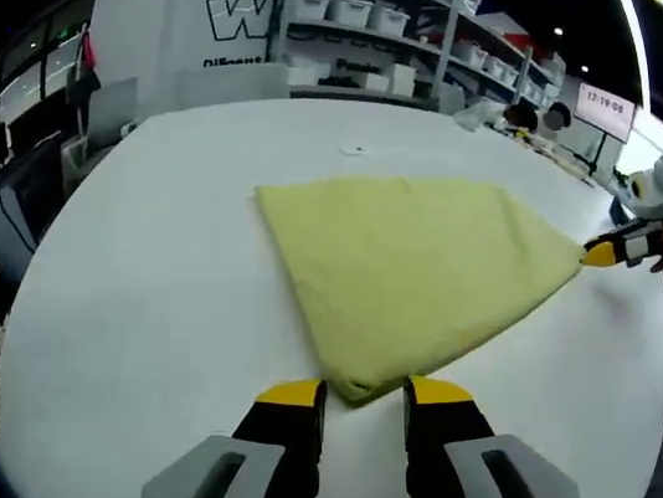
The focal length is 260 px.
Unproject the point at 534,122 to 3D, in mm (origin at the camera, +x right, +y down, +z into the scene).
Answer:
(1426, -951, 1313)

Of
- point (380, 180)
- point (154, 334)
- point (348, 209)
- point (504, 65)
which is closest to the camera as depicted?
point (154, 334)

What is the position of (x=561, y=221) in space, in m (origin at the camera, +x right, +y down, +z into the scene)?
(0.404, -0.056, 0.332)

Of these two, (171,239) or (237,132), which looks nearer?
(171,239)

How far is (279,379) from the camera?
0.125m

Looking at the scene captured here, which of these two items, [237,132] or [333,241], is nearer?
[333,241]

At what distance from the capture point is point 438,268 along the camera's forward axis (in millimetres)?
195

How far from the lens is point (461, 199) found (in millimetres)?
304

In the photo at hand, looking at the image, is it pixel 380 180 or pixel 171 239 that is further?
pixel 380 180

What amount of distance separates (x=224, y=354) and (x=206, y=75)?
101.7 cm

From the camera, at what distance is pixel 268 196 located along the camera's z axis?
9.92 inches

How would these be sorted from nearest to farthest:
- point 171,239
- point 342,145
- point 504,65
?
point 171,239, point 342,145, point 504,65

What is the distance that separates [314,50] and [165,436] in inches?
110.00

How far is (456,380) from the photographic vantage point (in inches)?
5.00

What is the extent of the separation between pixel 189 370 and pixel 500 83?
3616mm

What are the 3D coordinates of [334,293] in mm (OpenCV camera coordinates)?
(2, 28, 167)

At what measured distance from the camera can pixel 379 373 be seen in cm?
12.7

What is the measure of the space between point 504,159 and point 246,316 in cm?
73.7

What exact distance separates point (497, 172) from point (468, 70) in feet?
9.556

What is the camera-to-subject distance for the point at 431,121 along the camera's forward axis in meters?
0.816

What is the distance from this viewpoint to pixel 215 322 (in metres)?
0.147

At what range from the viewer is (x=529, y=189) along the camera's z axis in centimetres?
42.5

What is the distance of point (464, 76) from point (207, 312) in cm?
384.2
